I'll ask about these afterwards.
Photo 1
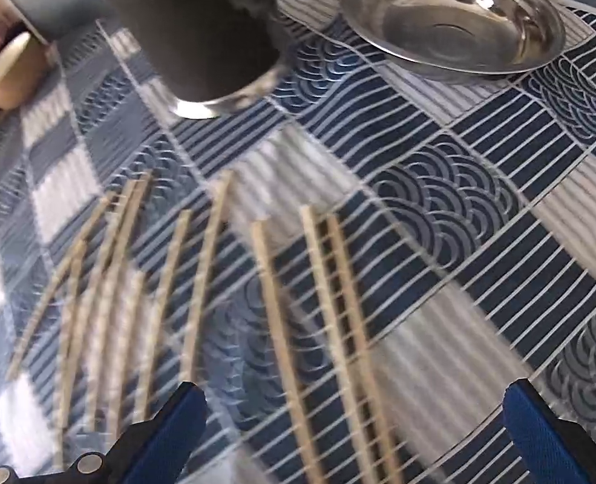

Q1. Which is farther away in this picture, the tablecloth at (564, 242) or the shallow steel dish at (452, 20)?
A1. shallow steel dish

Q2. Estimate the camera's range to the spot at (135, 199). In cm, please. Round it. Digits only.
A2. 26

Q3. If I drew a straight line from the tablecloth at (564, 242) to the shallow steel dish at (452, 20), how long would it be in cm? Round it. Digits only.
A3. 20

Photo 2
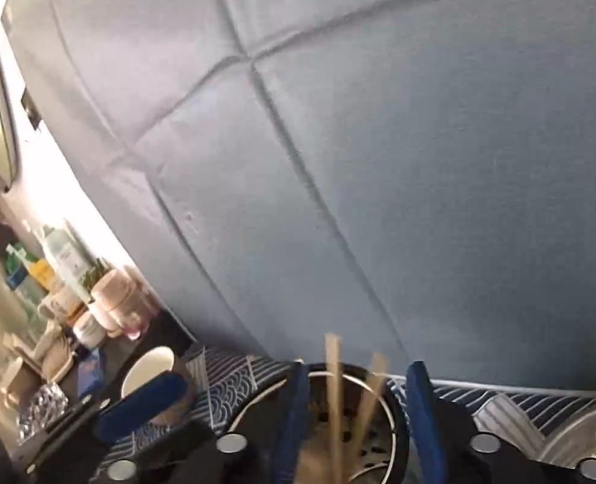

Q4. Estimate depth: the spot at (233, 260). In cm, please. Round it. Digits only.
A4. 35

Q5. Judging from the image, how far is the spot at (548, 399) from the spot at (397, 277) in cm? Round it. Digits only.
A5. 18

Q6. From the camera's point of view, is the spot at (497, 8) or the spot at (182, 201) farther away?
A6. spot at (182, 201)

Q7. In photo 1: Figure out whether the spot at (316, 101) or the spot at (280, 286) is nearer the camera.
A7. spot at (280, 286)

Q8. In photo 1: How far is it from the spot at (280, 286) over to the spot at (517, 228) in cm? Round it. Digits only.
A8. 14

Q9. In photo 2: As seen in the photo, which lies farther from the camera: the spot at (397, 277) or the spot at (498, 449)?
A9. spot at (397, 277)

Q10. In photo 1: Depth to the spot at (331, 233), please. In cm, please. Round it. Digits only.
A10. 21

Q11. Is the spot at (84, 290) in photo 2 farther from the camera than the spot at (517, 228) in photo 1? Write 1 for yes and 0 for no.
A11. 1

